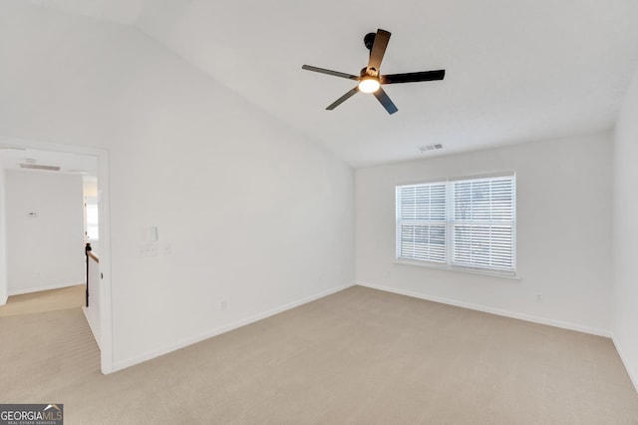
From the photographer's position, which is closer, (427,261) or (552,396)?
(552,396)

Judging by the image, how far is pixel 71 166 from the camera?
16.3 feet

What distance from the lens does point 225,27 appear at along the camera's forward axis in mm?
2705

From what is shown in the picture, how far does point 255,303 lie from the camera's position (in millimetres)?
3982

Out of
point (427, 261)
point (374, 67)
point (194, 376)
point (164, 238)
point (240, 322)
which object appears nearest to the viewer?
point (374, 67)

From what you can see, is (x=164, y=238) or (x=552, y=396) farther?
(x=164, y=238)

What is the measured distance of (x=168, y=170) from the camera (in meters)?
3.12

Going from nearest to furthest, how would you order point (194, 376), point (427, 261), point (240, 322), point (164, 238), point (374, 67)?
point (374, 67) → point (194, 376) → point (164, 238) → point (240, 322) → point (427, 261)

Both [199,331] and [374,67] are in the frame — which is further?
[199,331]

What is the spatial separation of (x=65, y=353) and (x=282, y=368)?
2.41 m

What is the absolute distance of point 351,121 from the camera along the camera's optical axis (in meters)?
3.96

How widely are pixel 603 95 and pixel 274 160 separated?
385 centimetres

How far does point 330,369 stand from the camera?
2.73m

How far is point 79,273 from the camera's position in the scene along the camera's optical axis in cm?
595

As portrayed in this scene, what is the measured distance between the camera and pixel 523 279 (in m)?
3.96

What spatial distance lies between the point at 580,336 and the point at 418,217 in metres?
2.65

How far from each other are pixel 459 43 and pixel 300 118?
7.56 ft

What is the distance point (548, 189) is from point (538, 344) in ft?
6.67

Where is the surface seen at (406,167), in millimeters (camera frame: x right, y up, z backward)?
(1655, 861, -5199)

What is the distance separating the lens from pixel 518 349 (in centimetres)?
312

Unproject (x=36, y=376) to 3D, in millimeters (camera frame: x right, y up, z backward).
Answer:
(-2639, -1531, -2559)

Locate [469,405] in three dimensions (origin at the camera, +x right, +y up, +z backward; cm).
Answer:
(120, -155, -220)

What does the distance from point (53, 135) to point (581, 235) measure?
5.95 meters
